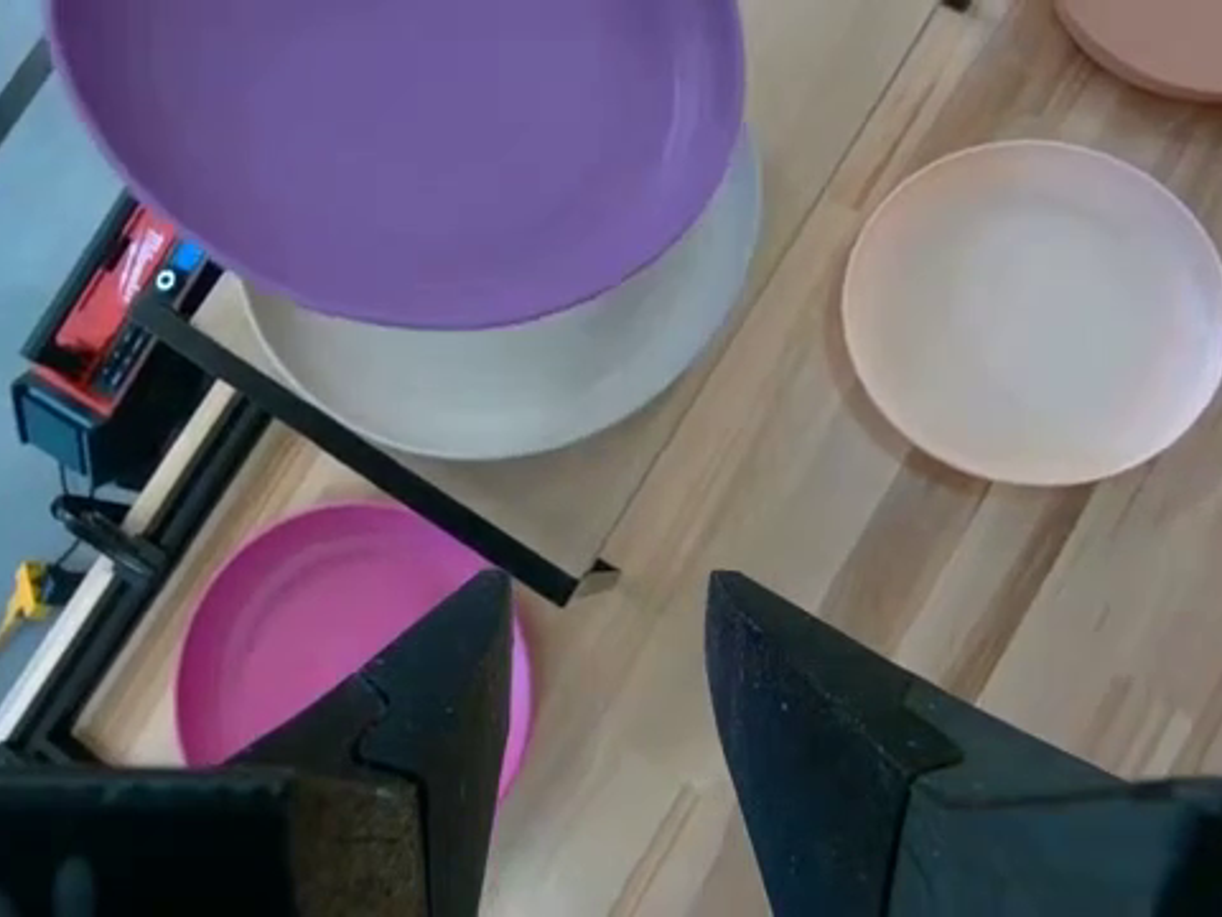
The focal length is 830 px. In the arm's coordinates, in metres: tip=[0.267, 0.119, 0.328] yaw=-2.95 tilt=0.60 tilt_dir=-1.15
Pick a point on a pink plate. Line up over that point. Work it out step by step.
Pink plate: at (350, 569)
Going straight down, the gripper lands at: (669, 648)
Offset right in the picture: about -0.175 m
Offset up in the picture: about 0.045 m
Picture right, in the arm's axes = (cos(yaw), sin(yaw)) = (cos(-2.95), sin(-2.95)) = (-0.982, -0.190)
Picture up, in the arm's axes = (-sin(yaw), cos(yaw)) = (0.190, -0.982)
Move = offset right * picture right + offset up * picture up = -0.175 * (-0.982, -0.190) + 0.045 * (0.190, -0.982) = (0.180, -0.011) m
Goal = tip + move = (0.267, 0.119) + (0.180, -0.011) = (0.447, 0.108) m
Distance to move = sqrt(0.180^2 + (-0.011)^2) = 0.180 m
Already lined up (within 0.02 m)? 0.180 >= 0.02, so no
